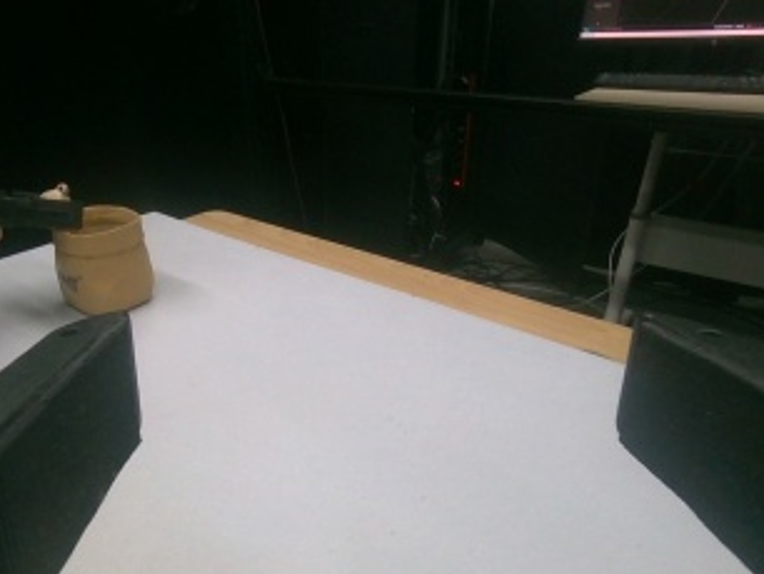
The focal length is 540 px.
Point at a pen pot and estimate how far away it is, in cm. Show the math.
Pixel: (106, 275)
Edges: (56, 268), (146, 249)
Apparent size = √((146 - 56)² + (268 - 249)²) = 92 px
Real size ≈ 7.5 cm
Depth = focal length · real size / apparent size = 540 · 7.5 / 92 = 44.0 cm
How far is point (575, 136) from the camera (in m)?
1.683
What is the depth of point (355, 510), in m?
0.283
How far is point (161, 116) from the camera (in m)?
1.394
